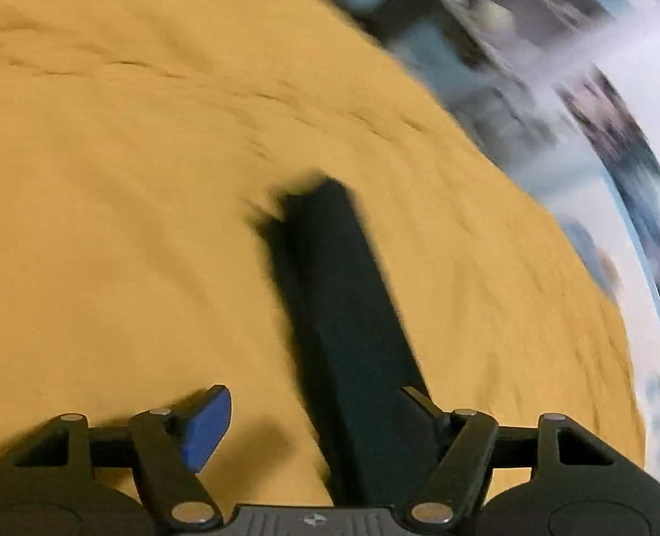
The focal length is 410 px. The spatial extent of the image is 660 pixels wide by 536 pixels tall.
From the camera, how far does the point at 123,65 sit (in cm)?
17.6

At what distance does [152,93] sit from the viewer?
19.0 cm

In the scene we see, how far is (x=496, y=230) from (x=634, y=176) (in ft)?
5.086

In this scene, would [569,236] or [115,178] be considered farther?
[569,236]

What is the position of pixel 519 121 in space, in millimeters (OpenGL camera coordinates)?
(819, 651, -1581)

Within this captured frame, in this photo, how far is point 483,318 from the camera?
484 mm

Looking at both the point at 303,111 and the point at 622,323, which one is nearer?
the point at 303,111

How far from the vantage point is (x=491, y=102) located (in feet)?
5.337

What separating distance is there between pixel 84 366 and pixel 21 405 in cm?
2.8

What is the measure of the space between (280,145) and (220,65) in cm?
6.9

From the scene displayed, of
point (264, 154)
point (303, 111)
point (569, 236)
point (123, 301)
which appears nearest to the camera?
point (123, 301)

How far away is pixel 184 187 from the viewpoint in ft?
0.628

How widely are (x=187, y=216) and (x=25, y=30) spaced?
12.9 centimetres

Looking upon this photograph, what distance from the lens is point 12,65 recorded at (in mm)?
124

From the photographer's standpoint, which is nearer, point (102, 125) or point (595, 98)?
point (102, 125)

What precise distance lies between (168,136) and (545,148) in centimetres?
200.6

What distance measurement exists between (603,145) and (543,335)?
58.33 inches

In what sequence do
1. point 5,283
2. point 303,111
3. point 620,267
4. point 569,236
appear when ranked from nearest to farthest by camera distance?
point 5,283
point 303,111
point 569,236
point 620,267

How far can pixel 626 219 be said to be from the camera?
5.181 feet

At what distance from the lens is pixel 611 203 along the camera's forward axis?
1.617 m

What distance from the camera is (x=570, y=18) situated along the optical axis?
1.491 metres

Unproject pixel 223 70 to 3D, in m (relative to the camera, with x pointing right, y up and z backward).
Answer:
(-0.068, 0.132, -0.244)

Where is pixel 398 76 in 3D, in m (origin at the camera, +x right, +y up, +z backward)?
(0.088, 0.246, -0.483)
